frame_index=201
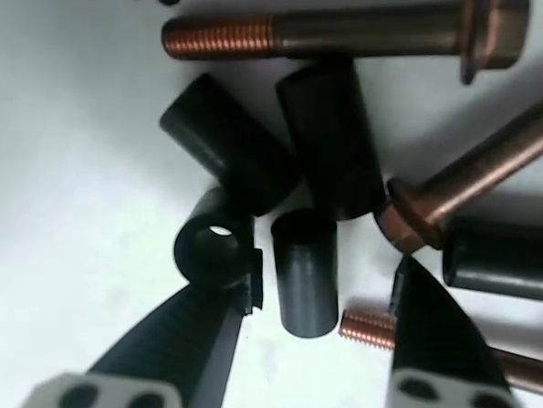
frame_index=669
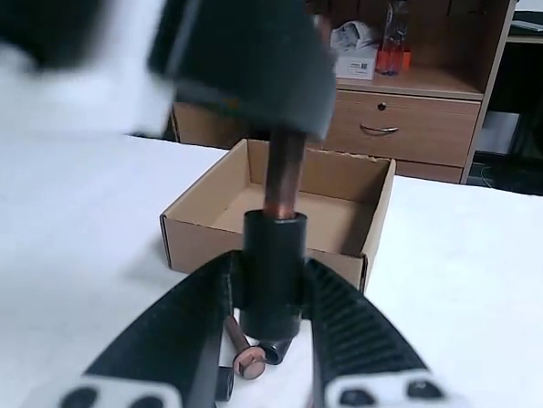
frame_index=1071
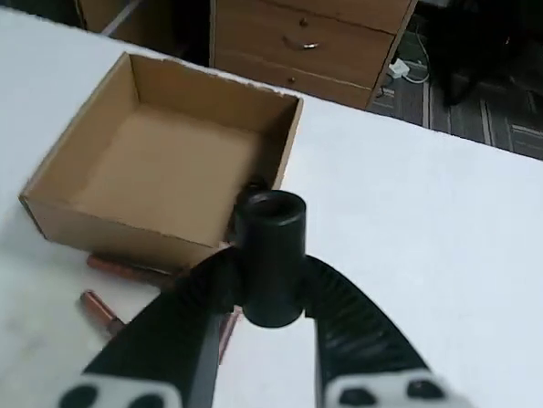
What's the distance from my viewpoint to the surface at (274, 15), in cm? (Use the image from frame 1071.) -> 112.7
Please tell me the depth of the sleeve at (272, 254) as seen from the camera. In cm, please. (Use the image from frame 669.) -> 12.3
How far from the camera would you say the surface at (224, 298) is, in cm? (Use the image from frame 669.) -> 11.7
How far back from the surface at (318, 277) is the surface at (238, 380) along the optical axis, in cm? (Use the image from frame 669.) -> 12.4
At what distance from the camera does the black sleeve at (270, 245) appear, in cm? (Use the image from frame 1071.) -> 11.7
